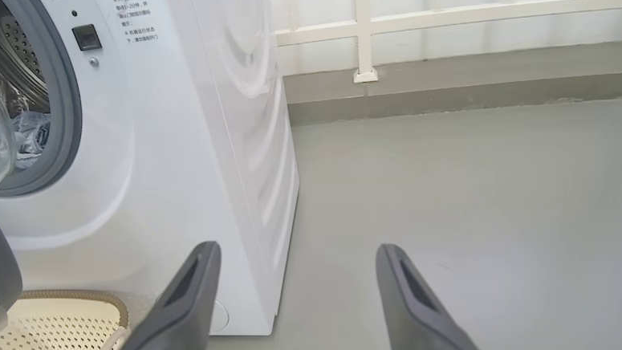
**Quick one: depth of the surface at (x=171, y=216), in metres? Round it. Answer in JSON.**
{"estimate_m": 0.42}

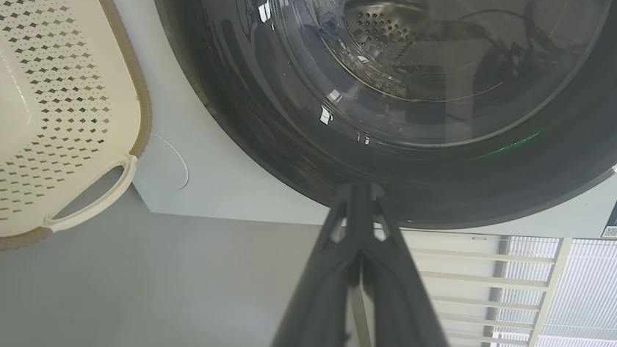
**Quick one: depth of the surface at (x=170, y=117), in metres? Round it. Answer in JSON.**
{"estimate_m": 0.44}

